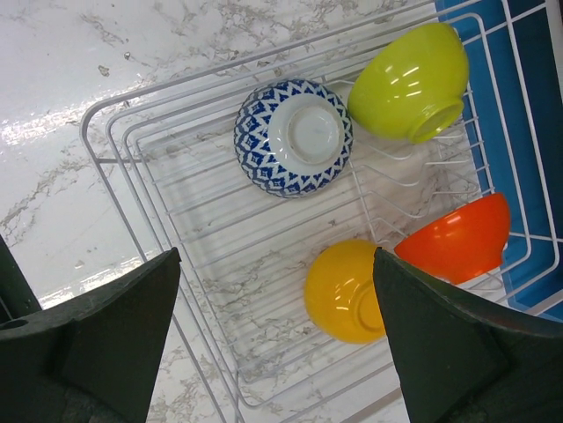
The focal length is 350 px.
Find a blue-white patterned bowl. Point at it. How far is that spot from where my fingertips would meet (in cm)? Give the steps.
Where the fingertips would meet: at (275, 260), depth ≈ 14.9 cm
Blue-white patterned bowl: at (294, 123), depth ≈ 28.3 cm
Ahead = object depth - fingertip depth = 28.3 - 14.9 = 13.4 cm
Right of the fingertips ≈ 1.4 cm
Down from the fingertips ≈ -9.3 cm
Total distance = √(ahead² + right² + down²) = √(13.4² + 1.4² + (-9.3)²) = 16.4 cm
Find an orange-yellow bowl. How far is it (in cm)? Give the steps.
Location: (340, 300)
Edges: (337, 243), (347, 341)
Apparent size = √((347 - 337)² + (341 - 243)²) = 99 px
Real size ≈ 9.5 cm
Depth = focal length · real size / apparent size = 350 · 9.5 / 99 = 33.6 cm
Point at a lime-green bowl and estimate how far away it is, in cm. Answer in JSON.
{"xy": [407, 92], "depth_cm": 27.9}
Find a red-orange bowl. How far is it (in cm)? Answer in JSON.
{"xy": [456, 248], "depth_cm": 29.6}
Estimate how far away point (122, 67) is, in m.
0.32
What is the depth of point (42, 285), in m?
0.32
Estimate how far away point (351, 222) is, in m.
0.40
